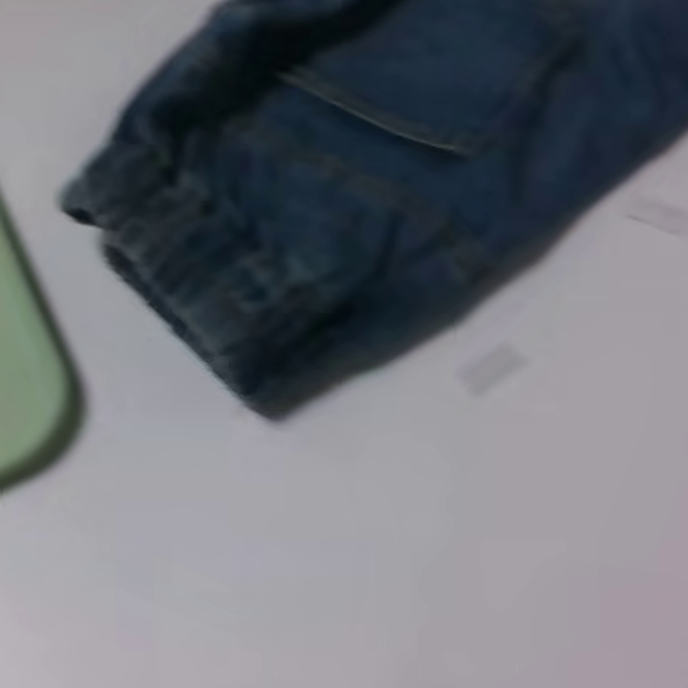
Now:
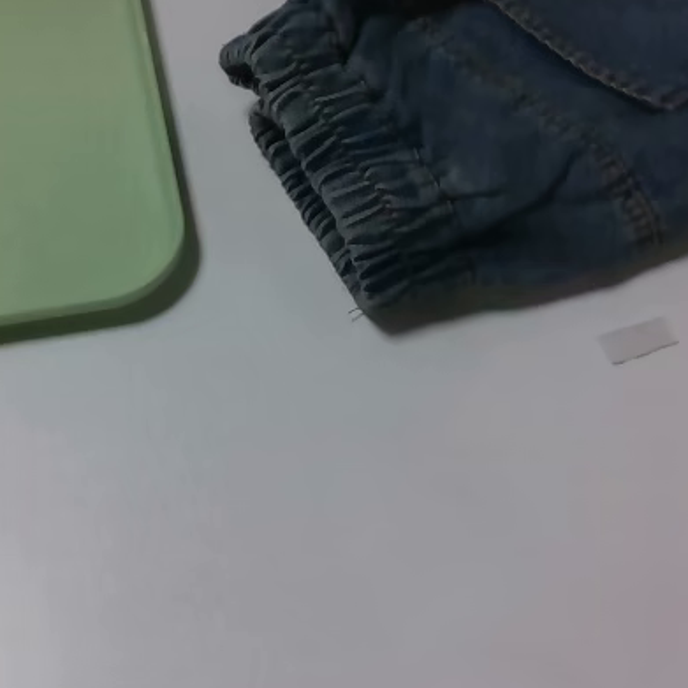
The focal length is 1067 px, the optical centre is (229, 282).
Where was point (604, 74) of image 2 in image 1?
[408, 132]
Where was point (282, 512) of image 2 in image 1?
[216, 618]
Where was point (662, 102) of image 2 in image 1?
[463, 148]
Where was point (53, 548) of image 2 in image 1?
out of view
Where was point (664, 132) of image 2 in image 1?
[470, 174]
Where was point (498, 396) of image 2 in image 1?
[382, 456]
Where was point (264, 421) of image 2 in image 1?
[182, 536]
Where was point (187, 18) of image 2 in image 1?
[23, 158]
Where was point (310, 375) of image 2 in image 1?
[213, 480]
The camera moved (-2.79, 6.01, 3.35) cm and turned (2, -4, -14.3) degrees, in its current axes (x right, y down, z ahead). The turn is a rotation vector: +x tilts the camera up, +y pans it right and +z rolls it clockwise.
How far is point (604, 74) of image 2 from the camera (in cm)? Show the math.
In image 1: (408, 132)
Lens distortion: small
With the camera's turn undone = (408, 132) rotated by (-2, 4, 14.3) degrees = (512, 226)
Shift in y = 226 − 74 = 152 px
Pixels from centre = 226 − 282 = -56 px
Depth = (focal length × move down − pixels from centre × move ahead) / shift = (1067 × 6.01 − (-56) × 3.35) / 152 = (6412.67 − (-187.6)) / 152 = 6600.27 / 152 = 43.4 cm
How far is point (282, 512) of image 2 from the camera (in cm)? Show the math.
In image 1: (216, 618)
Lens distortion: small
With the camera's turn undone = (216, 618) rotated by (-2, 4, 14.3) degrees = (202, 654)
Shift in y = 654 − 512 = 142 px
Pixels from centre = 654 − 282 = 372 px
Depth = (focal length × move down − pixels from centre × move ahead) / shift = (1067 × 6.01 − 372 × 3.35) / 142 = (6412.67 − 1246.2) / 142 = 5166.47 / 142 = 36.4 cm
